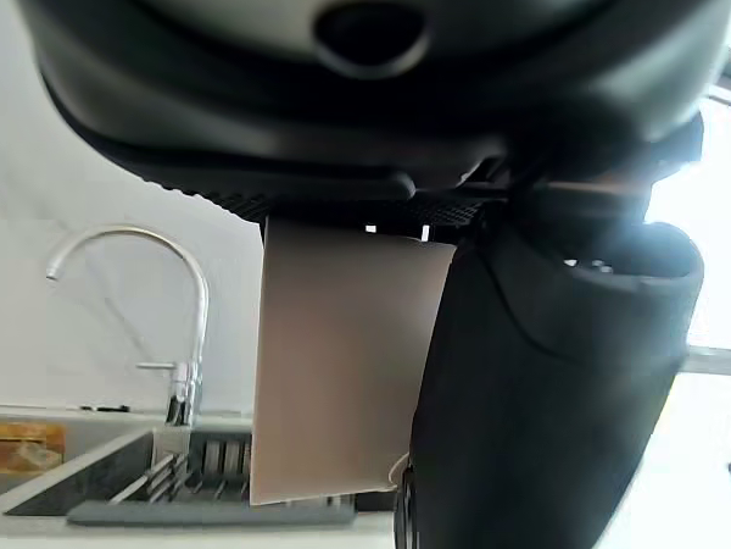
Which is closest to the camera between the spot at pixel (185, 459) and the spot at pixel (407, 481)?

Looks like the spot at pixel (407, 481).

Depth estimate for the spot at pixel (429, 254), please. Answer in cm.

Somewhere near 9.9 cm.

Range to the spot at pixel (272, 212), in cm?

Roughly 9.3 cm from the viewpoint.

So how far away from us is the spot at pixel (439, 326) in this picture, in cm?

It's 7.7 cm away.

